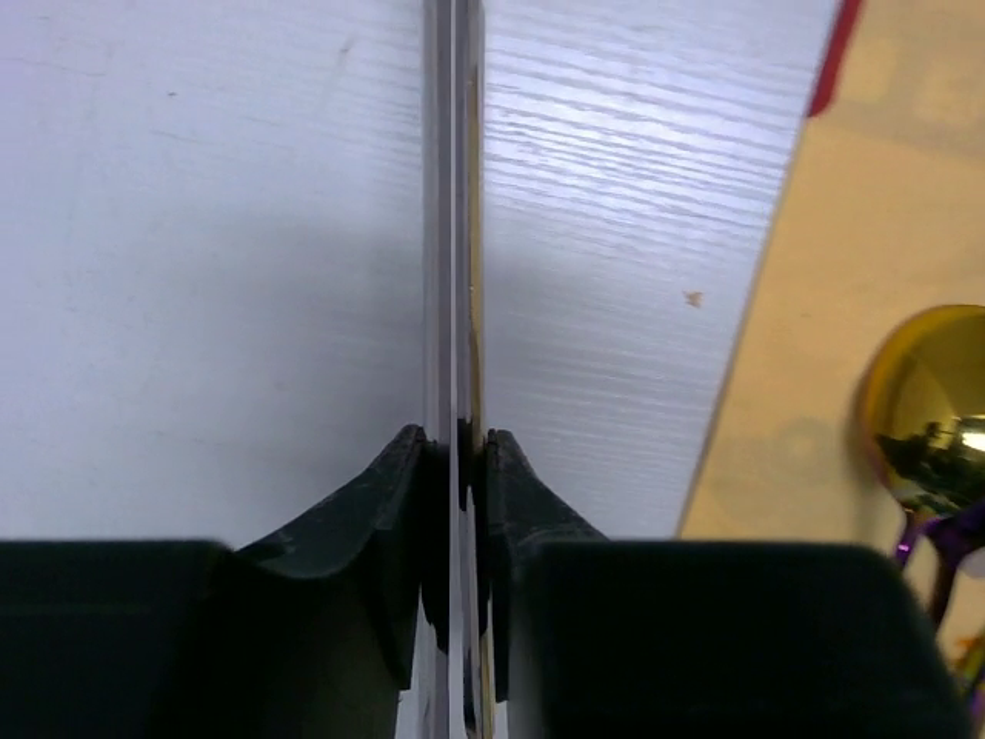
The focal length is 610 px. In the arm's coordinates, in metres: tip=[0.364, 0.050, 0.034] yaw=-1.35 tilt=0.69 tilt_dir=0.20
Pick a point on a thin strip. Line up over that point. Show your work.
Thin strip: pixel (456, 231)
Going straight down, the gripper lands at: (462, 418)
Offset right in the picture ≈ -0.001 m
Offset up in the picture ≈ 0.051 m
Picture right, in the arm's axes = (cos(yaw), sin(yaw)) = (cos(-1.35), sin(-1.35)) = (0.219, -0.976)
Picture up, in the arm's axes = (-sin(yaw), cos(yaw)) = (0.976, 0.219)
Move = offset right × picture right + offset up × picture up = -0.001 × (0.219, -0.976) + 0.051 × (0.976, 0.219) = (0.050, 0.012) m
Goal = tip + move = (0.364, 0.050) + (0.050, 0.012) = (0.414, 0.062) m
Distance to move = √(0.050² + 0.012²) = 0.051 m
Lined up already (within 0.02 m)? 0.051 ≥ 0.02, so no
